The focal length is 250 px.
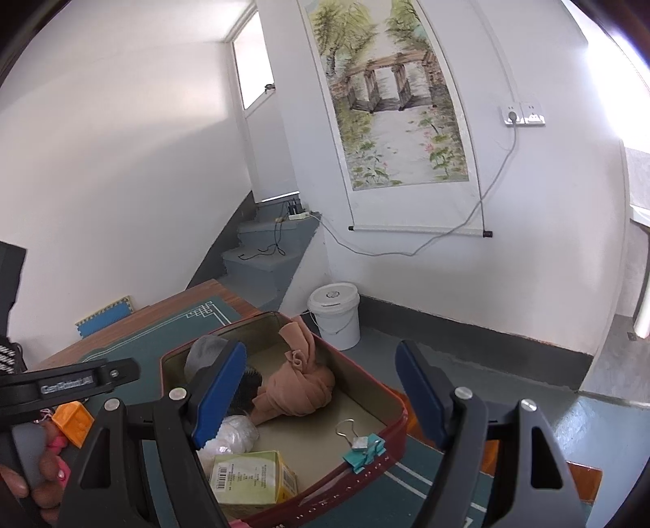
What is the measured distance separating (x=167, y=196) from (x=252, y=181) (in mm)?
812

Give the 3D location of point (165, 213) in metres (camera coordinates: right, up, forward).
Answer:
(-1.260, 0.523, 1.717)

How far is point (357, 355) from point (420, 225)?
817mm

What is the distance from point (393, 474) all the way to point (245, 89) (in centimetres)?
261.4

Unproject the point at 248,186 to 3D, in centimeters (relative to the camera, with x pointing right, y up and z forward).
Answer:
(-67.5, 85.3, 217.3)

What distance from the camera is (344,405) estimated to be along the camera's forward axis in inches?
8.85

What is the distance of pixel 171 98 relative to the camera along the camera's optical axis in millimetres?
1469

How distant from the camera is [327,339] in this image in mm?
1494

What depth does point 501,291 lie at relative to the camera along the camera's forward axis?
853mm

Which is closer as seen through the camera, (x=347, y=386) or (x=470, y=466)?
(x=470, y=466)

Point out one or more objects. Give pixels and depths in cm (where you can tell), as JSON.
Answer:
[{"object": "crumpled clear plastic bag", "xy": [238, 437]}, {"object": "teal binder clip", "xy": [366, 447], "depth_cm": 11.8}, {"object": "pale green cardboard carton", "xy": [248, 479], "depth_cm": 11.9}]

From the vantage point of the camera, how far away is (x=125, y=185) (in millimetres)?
1427

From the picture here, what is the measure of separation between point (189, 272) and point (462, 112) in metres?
2.167

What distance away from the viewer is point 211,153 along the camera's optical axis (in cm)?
186.3

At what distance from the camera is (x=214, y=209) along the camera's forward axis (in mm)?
2001

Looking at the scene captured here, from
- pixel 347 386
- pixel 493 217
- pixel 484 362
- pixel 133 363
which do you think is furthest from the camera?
pixel 484 362

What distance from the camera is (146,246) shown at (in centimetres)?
165.2

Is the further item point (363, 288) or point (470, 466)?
point (363, 288)
